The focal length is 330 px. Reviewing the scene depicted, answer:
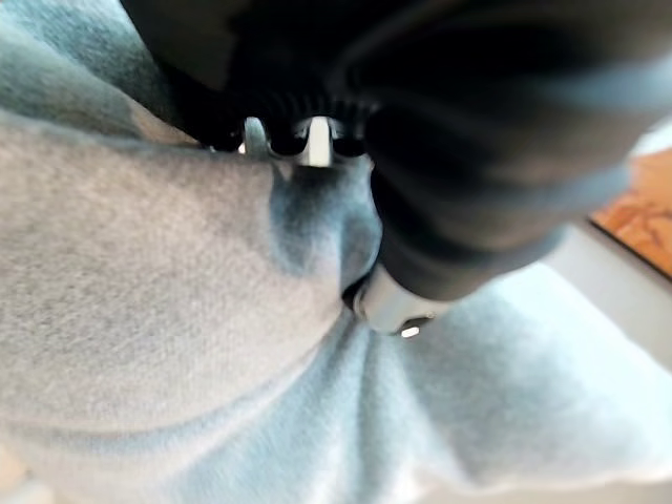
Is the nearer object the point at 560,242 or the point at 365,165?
the point at 560,242

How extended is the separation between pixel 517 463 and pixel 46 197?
0.160 meters

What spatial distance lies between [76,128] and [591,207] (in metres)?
0.109

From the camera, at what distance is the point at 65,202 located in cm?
7.5

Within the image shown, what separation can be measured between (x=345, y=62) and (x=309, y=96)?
0.059 feet

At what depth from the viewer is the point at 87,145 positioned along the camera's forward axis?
0.076 m

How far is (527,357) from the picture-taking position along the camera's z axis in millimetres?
112

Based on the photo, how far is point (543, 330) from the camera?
4.50 inches

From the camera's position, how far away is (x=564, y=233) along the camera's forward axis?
0.219 feet

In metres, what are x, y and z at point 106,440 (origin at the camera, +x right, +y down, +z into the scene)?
(-0.066, 0.047, 0.092)

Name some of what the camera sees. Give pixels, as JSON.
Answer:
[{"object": "grey cloth", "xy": [158, 306]}]

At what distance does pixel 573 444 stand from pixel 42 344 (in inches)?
6.06

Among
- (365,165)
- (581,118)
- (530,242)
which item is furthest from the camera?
(365,165)

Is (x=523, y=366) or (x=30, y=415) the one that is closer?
(x=30, y=415)

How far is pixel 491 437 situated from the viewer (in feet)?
0.384

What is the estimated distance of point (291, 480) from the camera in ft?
0.364

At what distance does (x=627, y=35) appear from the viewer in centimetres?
3.7

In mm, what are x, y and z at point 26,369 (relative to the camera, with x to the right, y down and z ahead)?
(-69, 21, 72)
